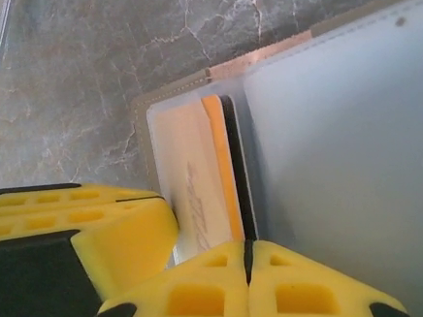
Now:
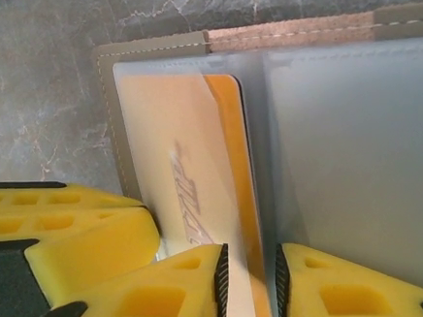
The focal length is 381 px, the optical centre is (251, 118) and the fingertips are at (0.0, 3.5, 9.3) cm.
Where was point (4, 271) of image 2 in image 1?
[54, 259]
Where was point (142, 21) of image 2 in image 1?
[161, 46]
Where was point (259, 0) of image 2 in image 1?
[263, 23]
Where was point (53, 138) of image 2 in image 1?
[76, 158]
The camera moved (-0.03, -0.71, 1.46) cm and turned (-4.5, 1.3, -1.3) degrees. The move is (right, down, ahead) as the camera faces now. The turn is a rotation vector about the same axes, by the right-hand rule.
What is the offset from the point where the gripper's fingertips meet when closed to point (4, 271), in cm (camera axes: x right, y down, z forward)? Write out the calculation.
In image 1: (54, 259)
Lens distortion: small
With the camera's turn undone = (54, 259) rotated by (4.5, -1.3, 1.3) degrees = (45, 223)
Disparity in y = 223 - 271 = -48 px
Pixels from centre = 223 - 118 = 105 px
Depth = (focal length · move down - pixels from centre · move ahead) / disparity = (381 · (-0.71) - 105 · 1.46) / (-48) = (-270.51 - 153.3) / (-48) = -423.81 / (-48) = 8.8 cm
Right of the camera = (x - centre x) · depth / focal length = (4 - 251) · 8.8 / 381 = -5.7 cm
Down from the camera = (y - centre y) · depth / focal length = (271 - 118) · 8.8 / 381 = 3.5 cm
From the fingertips = (right, down, depth) - fingertips = (-5.7, 3.5, 8.8) - (0.0, 3.5, 9.3) = (-5.7, 0.0, -0.5) cm
Between the fingers? no
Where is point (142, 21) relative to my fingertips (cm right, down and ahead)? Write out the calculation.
In image 1: (161, 46)
Lens distortion: small
With the camera's turn undone = (161, 46) rotated by (4.5, -1.3, 1.3) degrees = (152, 12)
Disparity in x = 152 - 142 = 10 px
Pixels from centre = 152 - 251 = -99 px
Depth = (focal length · move right - pixels from centre · move ahead) / disparity = (381 · (-0.03) - (-99) · 1.46) / 10 = (-11.43 - (-144.54)) / 10 = 133.11 / 10 = 13.3 cm
Right of the camera = (x - centre x) · depth / focal length = (142 - 251) · 13.3 / 381 = -3.8 cm
Down from the camera = (y - centre y) · depth / focal length = (21 - 118) · 13.3 / 381 = -3.4 cm
From the fingertips = (right, down, depth) - fingertips = (-3.8, -3.4, 13.3) - (0.0, 3.5, 9.3) = (-3.8, -6.9, 4.0) cm
Between the fingers? no
